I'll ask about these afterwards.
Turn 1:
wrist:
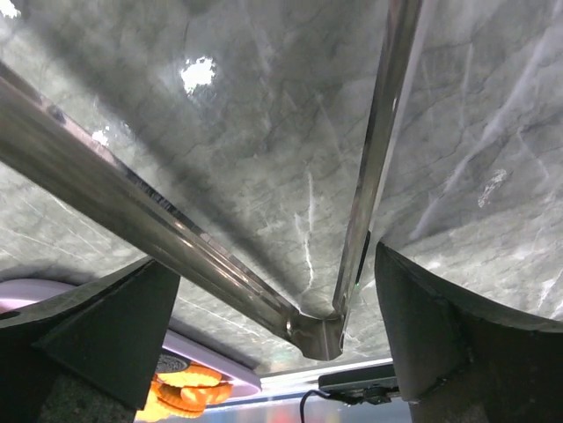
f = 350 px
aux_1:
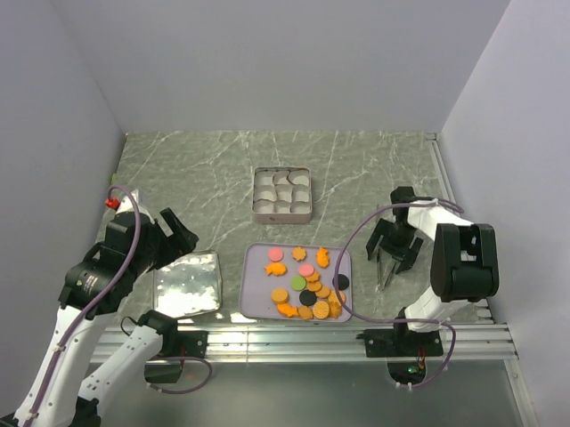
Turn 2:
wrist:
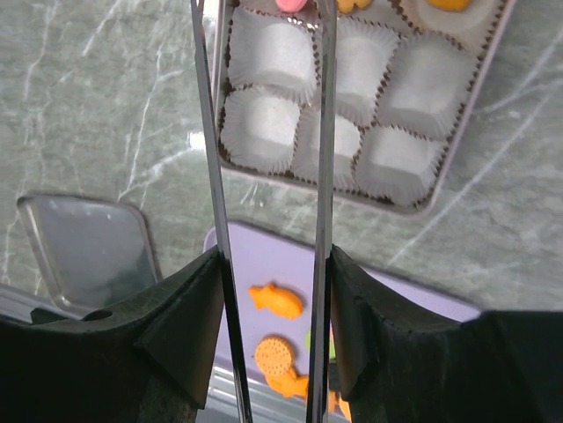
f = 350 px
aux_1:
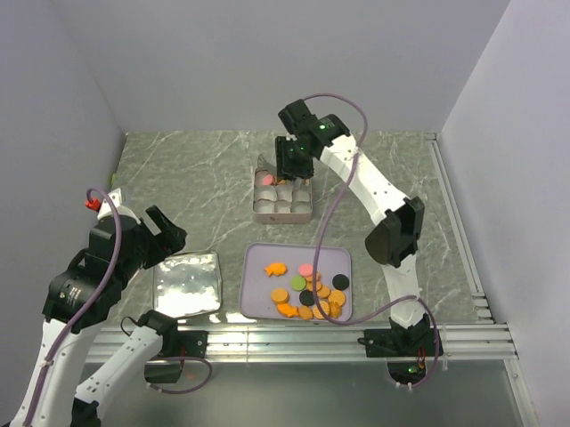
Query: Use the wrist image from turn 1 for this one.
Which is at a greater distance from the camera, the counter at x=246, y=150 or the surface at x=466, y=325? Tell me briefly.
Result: The counter at x=246, y=150, it's more distant.
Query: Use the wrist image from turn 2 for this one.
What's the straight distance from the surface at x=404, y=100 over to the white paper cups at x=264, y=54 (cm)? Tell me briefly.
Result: approx 11.6 cm
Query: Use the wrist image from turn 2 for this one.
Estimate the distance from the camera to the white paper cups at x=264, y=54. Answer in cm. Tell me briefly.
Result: Close to 27.6 cm.
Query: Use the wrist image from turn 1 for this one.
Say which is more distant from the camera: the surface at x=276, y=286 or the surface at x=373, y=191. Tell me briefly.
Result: Probably the surface at x=276, y=286.
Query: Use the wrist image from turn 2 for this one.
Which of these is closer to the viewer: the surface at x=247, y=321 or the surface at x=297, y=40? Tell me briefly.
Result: Looks like the surface at x=297, y=40.
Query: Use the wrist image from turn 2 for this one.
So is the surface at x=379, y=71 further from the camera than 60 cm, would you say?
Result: No
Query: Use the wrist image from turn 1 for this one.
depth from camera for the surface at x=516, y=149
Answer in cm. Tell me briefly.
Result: The camera is 10.6 cm from the surface at x=516, y=149.
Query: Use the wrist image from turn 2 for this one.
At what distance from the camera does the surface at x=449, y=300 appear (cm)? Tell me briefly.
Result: Depth: 33.7 cm.
